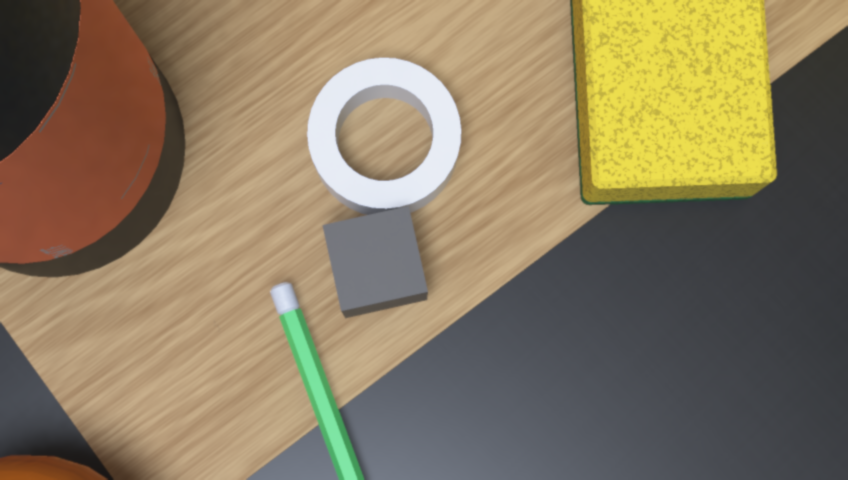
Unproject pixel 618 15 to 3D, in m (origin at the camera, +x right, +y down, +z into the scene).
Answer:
(0.061, -0.071, 0.461)

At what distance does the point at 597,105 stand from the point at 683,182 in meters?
0.036

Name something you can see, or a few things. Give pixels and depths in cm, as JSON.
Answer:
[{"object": "cube", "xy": [375, 262], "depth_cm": 45.8}]

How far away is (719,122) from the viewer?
0.457 meters

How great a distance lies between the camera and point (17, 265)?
17.83 inches

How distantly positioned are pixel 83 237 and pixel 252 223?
0.070 m

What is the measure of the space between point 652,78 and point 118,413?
0.669ft

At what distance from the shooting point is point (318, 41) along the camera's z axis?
496 mm

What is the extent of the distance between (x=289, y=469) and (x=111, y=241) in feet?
0.311

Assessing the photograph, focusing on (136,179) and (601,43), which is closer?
(136,179)

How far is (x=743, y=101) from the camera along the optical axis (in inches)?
18.02

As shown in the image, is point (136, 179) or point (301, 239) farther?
point (301, 239)

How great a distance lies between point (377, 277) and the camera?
457 millimetres

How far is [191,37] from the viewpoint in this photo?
0.496 m

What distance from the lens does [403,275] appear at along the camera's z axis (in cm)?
45.8

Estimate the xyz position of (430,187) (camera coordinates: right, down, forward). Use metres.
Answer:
(0.002, -0.017, 0.470)

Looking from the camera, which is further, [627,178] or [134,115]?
[627,178]

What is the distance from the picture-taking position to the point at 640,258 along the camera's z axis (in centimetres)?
49.0
